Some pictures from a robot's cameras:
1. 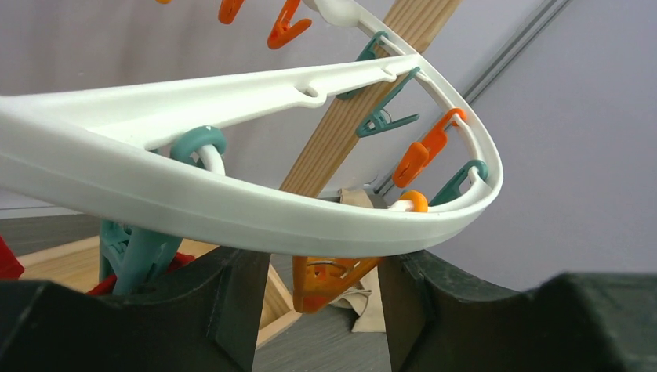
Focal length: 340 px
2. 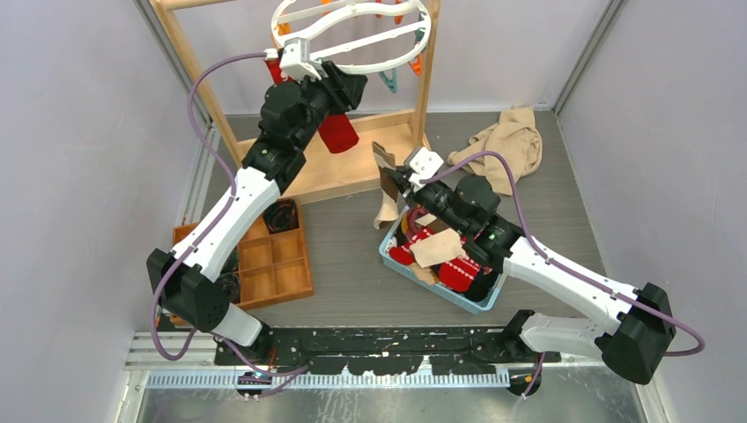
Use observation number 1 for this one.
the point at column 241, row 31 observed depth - 43 centimetres
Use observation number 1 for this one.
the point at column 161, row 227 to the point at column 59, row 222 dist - 57 centimetres
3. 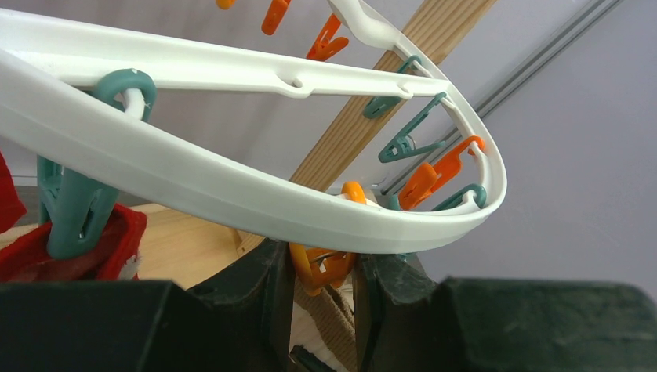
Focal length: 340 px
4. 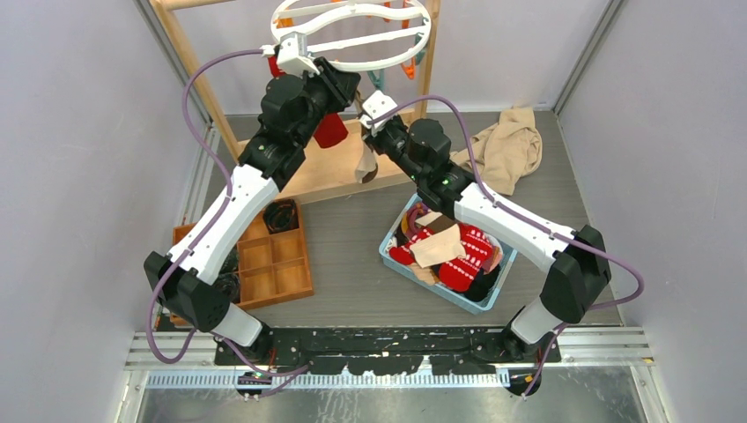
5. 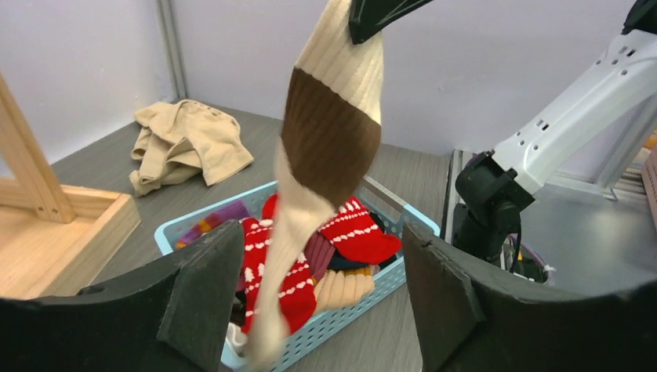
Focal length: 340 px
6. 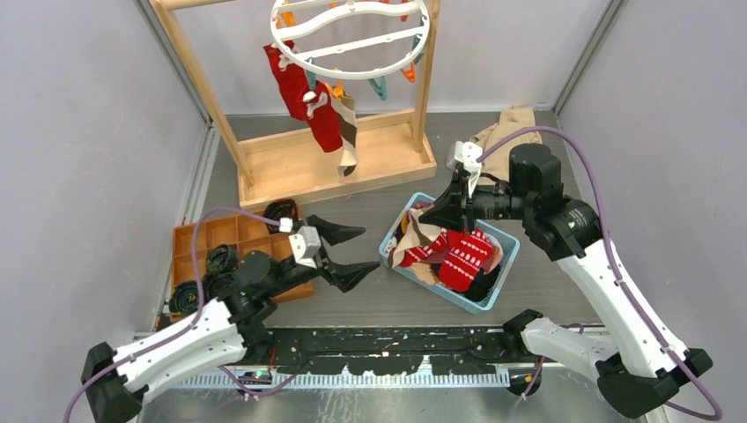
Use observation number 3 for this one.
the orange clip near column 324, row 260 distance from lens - 12 centimetres
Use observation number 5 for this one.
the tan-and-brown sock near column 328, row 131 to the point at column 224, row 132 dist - 52 centimetres
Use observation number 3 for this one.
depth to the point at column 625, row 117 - 59 centimetres
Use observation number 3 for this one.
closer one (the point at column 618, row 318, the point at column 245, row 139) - the point at column 618, row 318
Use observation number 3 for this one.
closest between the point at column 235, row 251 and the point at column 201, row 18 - the point at column 201, row 18
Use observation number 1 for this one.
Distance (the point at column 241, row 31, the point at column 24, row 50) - 23 centimetres
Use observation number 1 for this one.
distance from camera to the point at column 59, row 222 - 50 centimetres
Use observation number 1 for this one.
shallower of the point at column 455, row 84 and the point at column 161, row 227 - the point at column 161, row 227
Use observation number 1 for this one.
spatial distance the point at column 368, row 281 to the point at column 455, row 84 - 46 centimetres
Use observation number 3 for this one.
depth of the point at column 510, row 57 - 68 centimetres
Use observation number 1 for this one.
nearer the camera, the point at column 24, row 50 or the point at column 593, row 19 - the point at column 24, row 50
